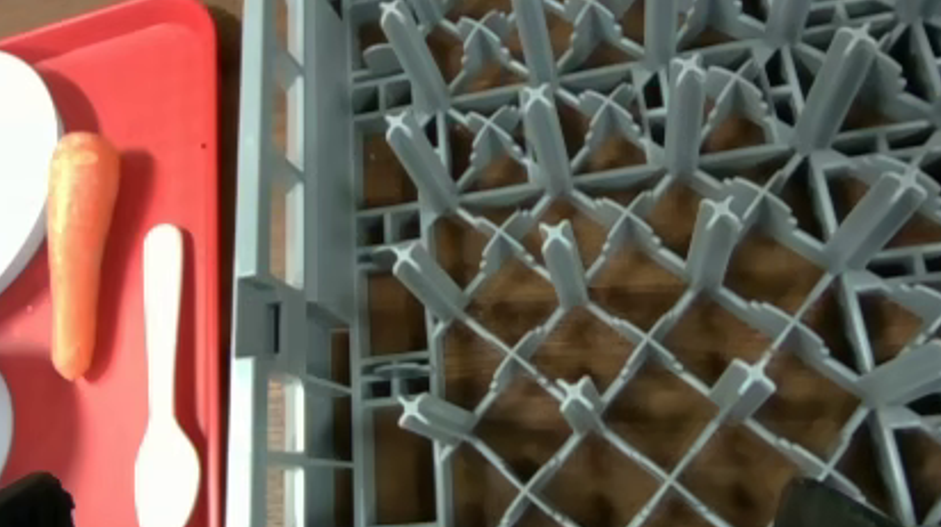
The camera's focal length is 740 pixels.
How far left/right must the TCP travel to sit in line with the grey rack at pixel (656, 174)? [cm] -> 10 cm right
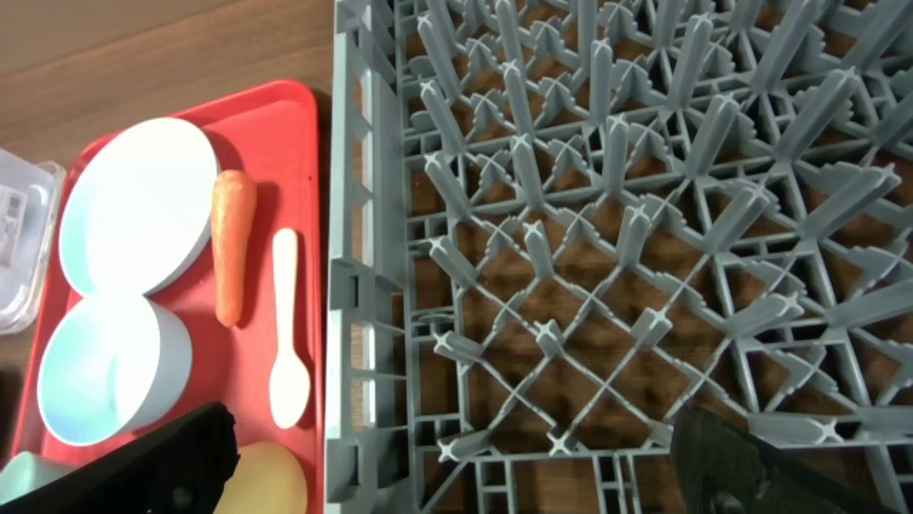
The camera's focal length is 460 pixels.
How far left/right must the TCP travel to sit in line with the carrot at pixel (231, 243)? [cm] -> 18 cm left
